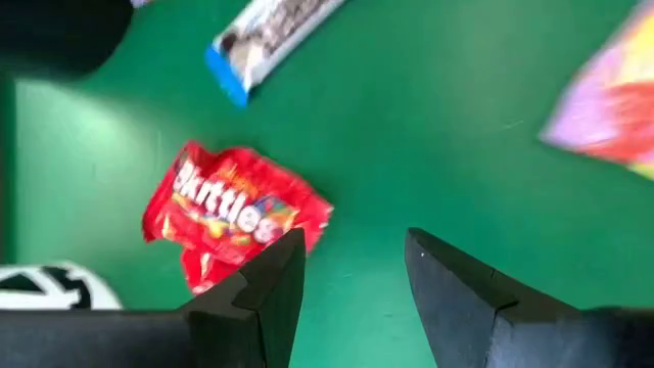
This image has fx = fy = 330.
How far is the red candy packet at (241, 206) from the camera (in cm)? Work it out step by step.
True span ≈ 6.7 cm
Edges: (190, 287), (270, 161)
Span in pixels = sqrt((270 - 190)^2 + (287 - 161)^2) = 149 px
Depth = focal length * true span / span in pixels = 330 * 6.7 / 149 = 14.8 cm
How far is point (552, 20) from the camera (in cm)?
11.8
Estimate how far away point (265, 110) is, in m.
0.155
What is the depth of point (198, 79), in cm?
16.6
